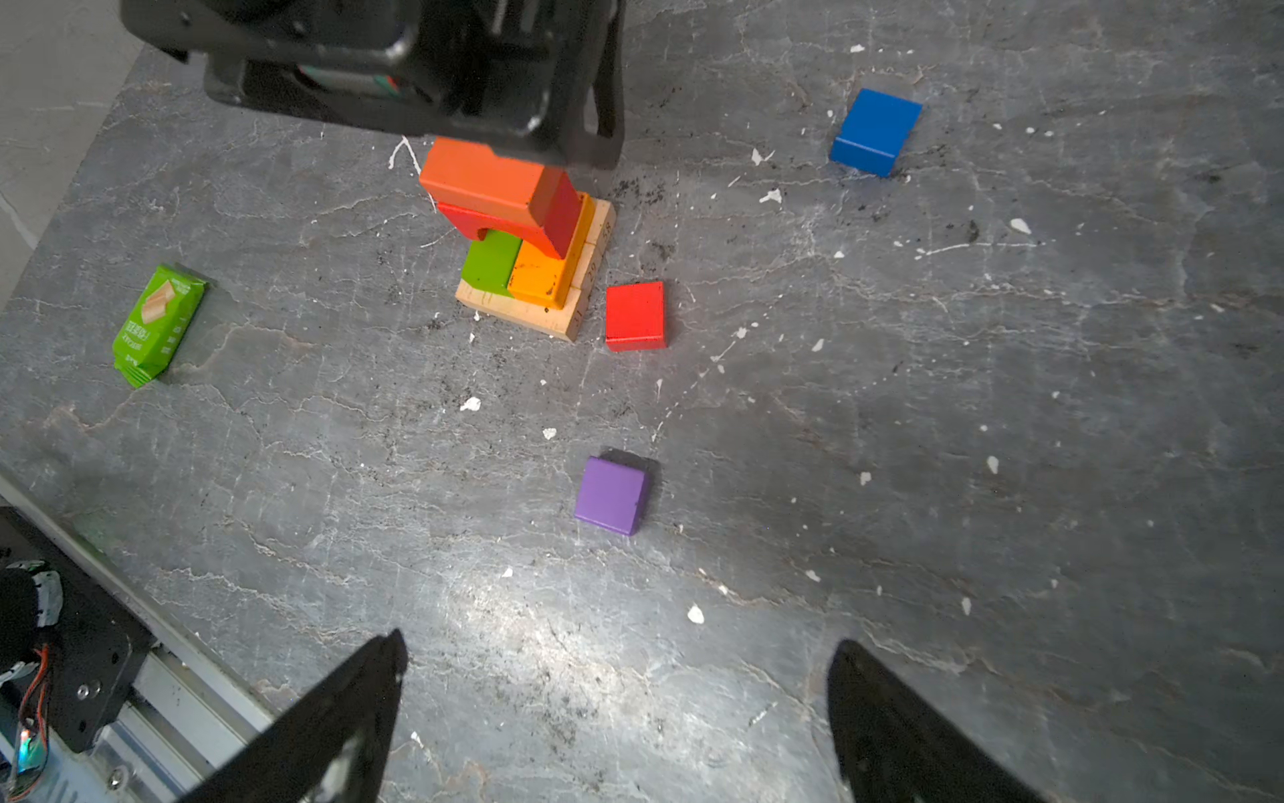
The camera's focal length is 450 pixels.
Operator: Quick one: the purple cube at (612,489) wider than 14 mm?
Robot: yep
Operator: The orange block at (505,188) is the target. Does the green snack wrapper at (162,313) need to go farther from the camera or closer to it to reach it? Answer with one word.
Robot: closer
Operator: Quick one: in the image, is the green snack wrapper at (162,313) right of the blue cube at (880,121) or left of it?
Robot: left
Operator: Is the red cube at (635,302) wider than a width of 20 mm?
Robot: yep
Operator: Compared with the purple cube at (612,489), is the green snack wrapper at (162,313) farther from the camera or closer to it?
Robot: farther
